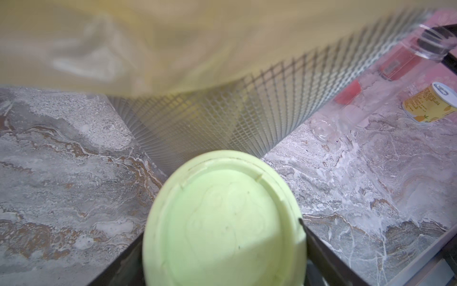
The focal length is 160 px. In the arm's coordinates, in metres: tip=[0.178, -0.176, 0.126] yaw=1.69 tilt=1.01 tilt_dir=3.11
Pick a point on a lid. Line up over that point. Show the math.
Lid: at (222, 217)
Where the gripper would land: (227, 231)
Offset right in the picture ≈ -0.008 m
Offset up in the picture ≈ 0.004 m
Picture right, in the arm's axes = (cos(yaw), sin(yaw)) = (cos(1.69), sin(1.69)) = (-0.119, 0.993)
Picture up, in the arm's axes = (-sin(yaw), cos(yaw)) = (-0.993, -0.119)
Move = offset right × picture right + offset up × picture up = -0.008 × (-0.119, 0.993) + 0.004 × (-0.993, -0.119) = (-0.003, -0.008) m
Goal = tip + move = (0.178, -0.176) + (-0.003, -0.008) = (0.175, -0.184) m
Length of the move = √((-0.003)² + (-0.008)²) = 0.009 m
Lined up before the move (within 0.02 m)? 0.009 < 0.02, so yes
